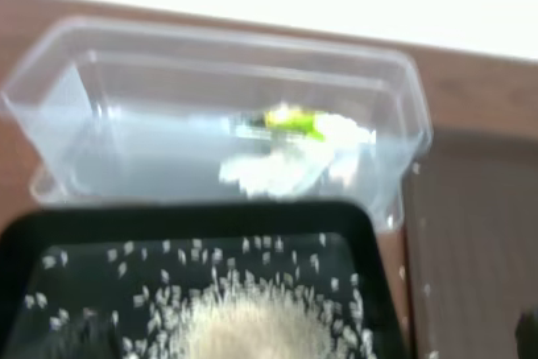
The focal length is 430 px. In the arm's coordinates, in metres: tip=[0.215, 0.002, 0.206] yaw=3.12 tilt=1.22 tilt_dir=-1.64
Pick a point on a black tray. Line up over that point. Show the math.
Black tray: at (82, 232)
Spot straight below the gripper: below the image
Error right in the image ≈ -0.156 m
Error up in the image ≈ 0.159 m
Image right, in the arm's axes = (cos(yaw), sin(yaw)) = (cos(3.12), sin(3.12)) = (-1.000, 0.022)
Image up, in the arm's axes = (-sin(yaw), cos(yaw)) = (-0.022, -1.000)
Move = error right × image right + error up × image up = -0.156 × (-1.000, 0.022) + 0.159 × (-0.022, -1.000) = (0.153, -0.162) m
Goal = tip + move = (0.215, 0.002) + (0.153, -0.162) = (0.368, -0.160) m
Length of the move = √(0.153² + (-0.162)²) = 0.223 m
Lined up already (within 0.02 m)? 0.223 ≥ 0.02, so no
